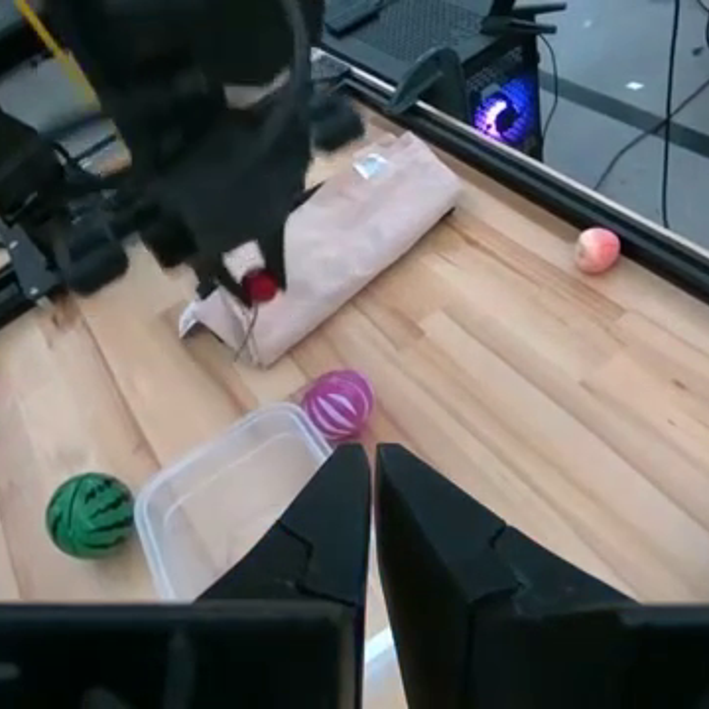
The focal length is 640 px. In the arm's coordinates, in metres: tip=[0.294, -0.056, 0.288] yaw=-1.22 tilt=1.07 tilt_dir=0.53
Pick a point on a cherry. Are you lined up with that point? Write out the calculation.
Cherry: at (262, 282)
Spot straight below the gripper: below the image
Offset right in the image ≈ -0.102 m
Offset up in the image ≈ 0.237 m
Image right, in the arm's axes = (cos(yaw), sin(yaw)) = (cos(-1.22), sin(-1.22)) = (0.344, -0.939)
Image up, in the arm's axes = (-sin(yaw), cos(yaw)) = (0.939, 0.344)
Move = offset right × image right + offset up × image up = -0.102 × (0.344, -0.939) + 0.237 × (0.939, 0.344) = (0.187, 0.177) m
New position = tip + move = (0.294, -0.056) + (0.187, 0.177) = (0.481, 0.121) m
Length of the move = √(0.187² + 0.177²) = 0.257 m
Lined up (within 0.02 m)? 0.257 ≥ 0.02, so no
